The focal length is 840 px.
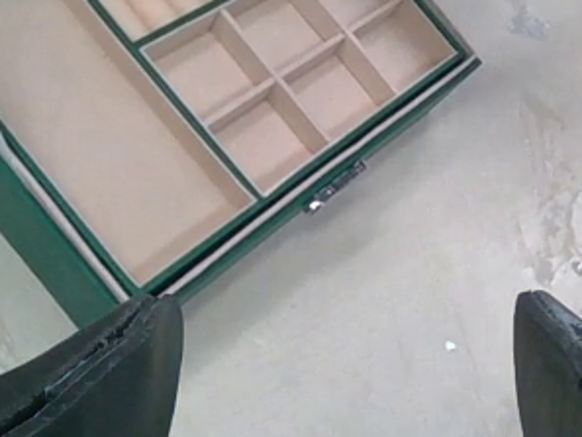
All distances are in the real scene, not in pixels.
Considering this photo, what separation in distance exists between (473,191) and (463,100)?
0.192 feet

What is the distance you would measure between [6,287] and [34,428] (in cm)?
29.2

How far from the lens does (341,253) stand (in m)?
0.429

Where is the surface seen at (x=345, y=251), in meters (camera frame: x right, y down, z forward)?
(0.029, 0.016, 0.430)

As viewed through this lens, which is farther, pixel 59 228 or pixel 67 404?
pixel 59 228

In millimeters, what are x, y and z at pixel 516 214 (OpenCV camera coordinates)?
(131, -2, 477)

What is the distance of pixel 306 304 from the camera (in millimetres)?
413

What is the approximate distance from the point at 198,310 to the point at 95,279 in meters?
0.077

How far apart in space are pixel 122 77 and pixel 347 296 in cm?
15.1

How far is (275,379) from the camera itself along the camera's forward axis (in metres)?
0.395

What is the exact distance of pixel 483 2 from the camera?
52.6 cm

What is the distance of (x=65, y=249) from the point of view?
0.327m

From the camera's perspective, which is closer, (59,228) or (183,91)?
(59,228)

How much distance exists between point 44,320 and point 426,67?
0.217m

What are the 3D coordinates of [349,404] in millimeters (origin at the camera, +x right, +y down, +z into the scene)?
(29, 88, 404)

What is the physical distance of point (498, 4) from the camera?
20.92 inches

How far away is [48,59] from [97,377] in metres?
0.279

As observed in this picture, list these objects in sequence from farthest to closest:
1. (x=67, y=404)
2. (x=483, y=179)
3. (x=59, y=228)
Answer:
(x=483, y=179), (x=59, y=228), (x=67, y=404)

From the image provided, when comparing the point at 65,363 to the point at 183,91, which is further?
the point at 183,91

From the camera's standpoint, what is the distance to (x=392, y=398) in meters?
0.412

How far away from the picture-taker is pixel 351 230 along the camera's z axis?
0.435 m

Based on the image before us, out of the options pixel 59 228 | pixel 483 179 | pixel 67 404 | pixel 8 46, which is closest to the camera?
pixel 67 404

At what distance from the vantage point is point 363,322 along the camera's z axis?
42.0cm
